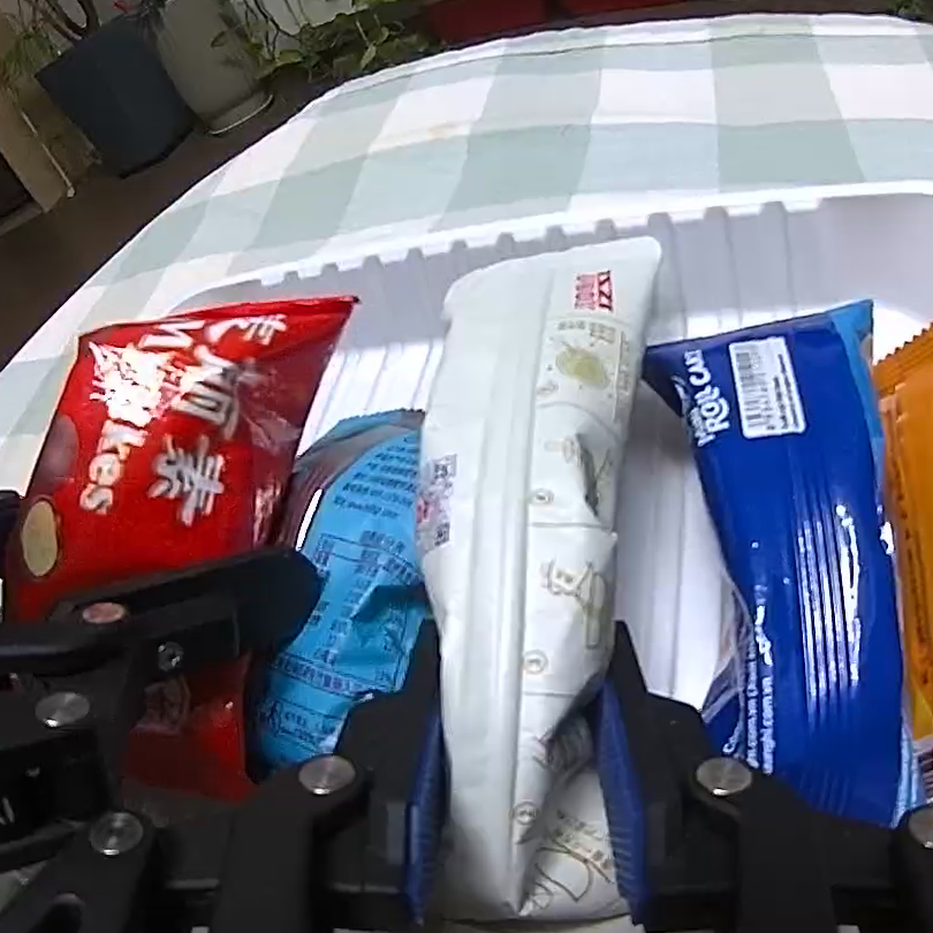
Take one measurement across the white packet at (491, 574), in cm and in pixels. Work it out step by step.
Real size: about 2.8 cm
Opposite edges: (424, 571), (613, 581)
Size in the image = sqrt((613 - 424)^2 + (581 - 571)^2) = 189 px
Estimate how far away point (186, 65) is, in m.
1.706
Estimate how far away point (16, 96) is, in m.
1.890
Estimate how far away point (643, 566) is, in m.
0.150
